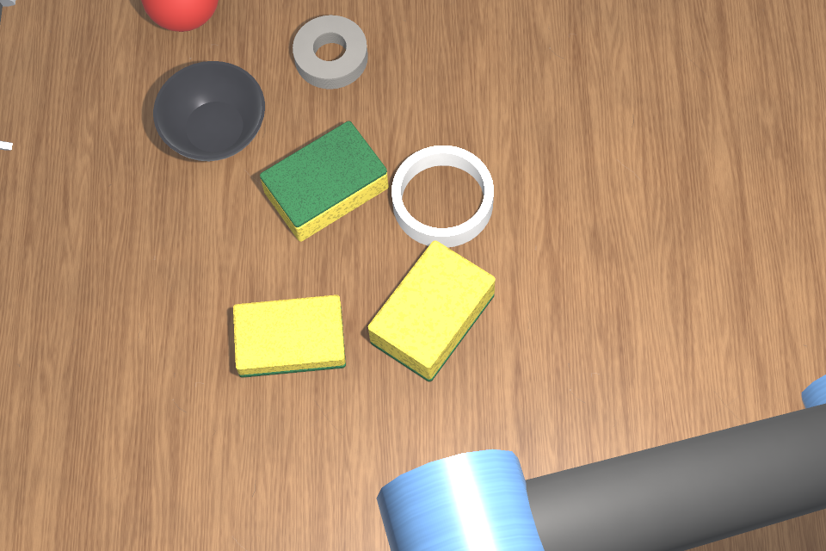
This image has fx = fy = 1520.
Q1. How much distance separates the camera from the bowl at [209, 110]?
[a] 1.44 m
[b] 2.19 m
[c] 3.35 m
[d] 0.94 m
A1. a

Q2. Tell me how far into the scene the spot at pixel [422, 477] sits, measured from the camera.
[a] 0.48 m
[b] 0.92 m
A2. b

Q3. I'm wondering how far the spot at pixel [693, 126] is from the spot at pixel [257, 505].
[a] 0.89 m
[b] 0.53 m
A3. b

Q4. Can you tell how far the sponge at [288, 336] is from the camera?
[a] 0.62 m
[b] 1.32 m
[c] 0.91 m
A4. b

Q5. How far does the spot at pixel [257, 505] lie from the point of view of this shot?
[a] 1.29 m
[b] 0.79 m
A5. a

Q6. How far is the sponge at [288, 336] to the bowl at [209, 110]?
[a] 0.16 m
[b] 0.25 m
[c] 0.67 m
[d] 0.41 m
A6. b

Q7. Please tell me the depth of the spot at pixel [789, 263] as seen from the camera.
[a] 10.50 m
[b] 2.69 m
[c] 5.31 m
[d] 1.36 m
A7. d

